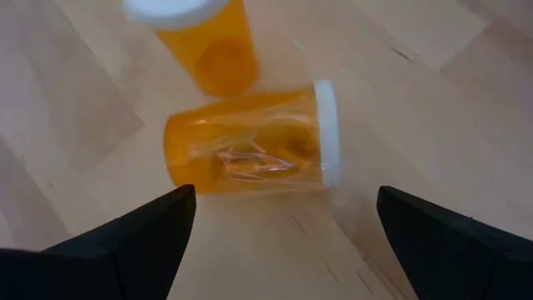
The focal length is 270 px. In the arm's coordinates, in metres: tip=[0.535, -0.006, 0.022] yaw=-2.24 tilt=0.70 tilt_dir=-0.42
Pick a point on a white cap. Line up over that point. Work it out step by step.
White cap: pixel (163, 13)
Where the gripper would land: (298, 206)
Error right in the picture ≈ -0.035 m
Error up in the picture ≈ 0.055 m
Picture right, in the arm's axes = (cos(yaw), sin(yaw)) = (cos(-2.24), sin(-2.24)) = (-0.620, -0.784)
Picture up, in the arm's axes = (-sin(yaw), cos(yaw)) = (0.784, -0.620)
Move = error right × picture right + error up × picture up = -0.035 × (-0.620, -0.784) + 0.055 × (0.784, -0.620) = (0.065, -0.007) m
New position = tip + move = (0.535, -0.006) + (0.065, -0.007) = (0.600, -0.013) m
Distance to move = √(0.065² + (-0.007)²) = 0.065 m
Already lined up (within 0.02 m)? 0.065 ≥ 0.02, so no
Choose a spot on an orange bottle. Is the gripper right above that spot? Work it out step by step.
Orange bottle: pixel (201, 26)
Where the gripper would land: (298, 206)
Error right in the picture ≈ -0.025 m
Error up in the picture ≈ 0.056 m
Picture right, in the arm's axes = (cos(yaw), sin(yaw)) = (cos(-2.24), sin(-2.24)) = (-0.620, -0.784)
Picture up, in the arm's axes = (-sin(yaw), cos(yaw)) = (0.784, -0.620)
Move = error right × picture right + error up × picture up = -0.025 × (-0.620, -0.784) + 0.056 × (0.784, -0.620) = (0.059, -0.015) m
New position = tip + move = (0.535, -0.006) + (0.059, -0.015) = (0.594, -0.021) m
Distance to move = √(0.059² + (-0.015)²) = 0.061 m
Lined up (within 0.02 m)? 0.061 ≥ 0.02, so no
